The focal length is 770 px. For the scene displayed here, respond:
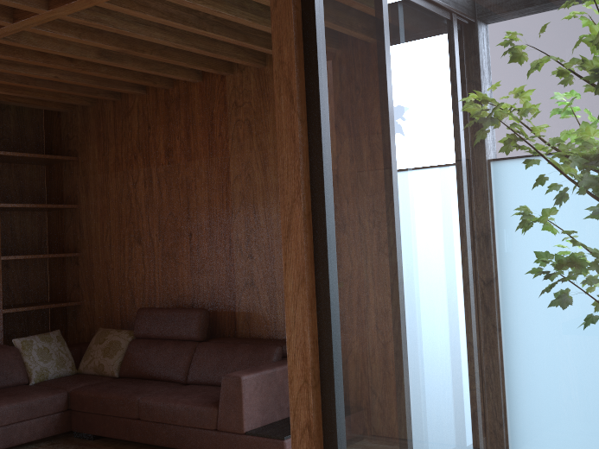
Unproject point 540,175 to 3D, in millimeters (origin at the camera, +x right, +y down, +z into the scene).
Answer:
(717, -146, 2294)

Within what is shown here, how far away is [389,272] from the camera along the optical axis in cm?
260

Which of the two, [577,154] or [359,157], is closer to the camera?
[577,154]

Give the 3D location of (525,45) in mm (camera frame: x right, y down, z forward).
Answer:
(682, -543, 2317)

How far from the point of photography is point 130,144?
5.65 meters

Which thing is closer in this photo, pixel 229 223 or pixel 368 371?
pixel 368 371

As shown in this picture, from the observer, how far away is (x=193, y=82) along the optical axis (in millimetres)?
5272

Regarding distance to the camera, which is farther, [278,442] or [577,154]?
[278,442]

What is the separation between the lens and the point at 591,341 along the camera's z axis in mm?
2216

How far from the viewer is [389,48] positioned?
2.59 m

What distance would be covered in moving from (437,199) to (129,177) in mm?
3612

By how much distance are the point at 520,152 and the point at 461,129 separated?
0.68ft

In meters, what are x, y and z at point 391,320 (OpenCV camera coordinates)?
(0.31, 0.32, 2.59)

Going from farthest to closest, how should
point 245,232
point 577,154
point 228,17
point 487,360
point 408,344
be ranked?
1. point 245,232
2. point 228,17
3. point 408,344
4. point 487,360
5. point 577,154

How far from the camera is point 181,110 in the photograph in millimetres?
5338

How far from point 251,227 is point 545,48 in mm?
2939

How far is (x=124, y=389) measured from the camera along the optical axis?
465cm

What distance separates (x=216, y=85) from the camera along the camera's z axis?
5146 mm

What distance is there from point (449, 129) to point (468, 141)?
0.25 feet

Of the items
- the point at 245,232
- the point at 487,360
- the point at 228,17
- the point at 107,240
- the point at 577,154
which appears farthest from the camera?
the point at 107,240

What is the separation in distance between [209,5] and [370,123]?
1402 mm

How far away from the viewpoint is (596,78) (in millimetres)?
2198

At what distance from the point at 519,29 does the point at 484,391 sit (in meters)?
1.12
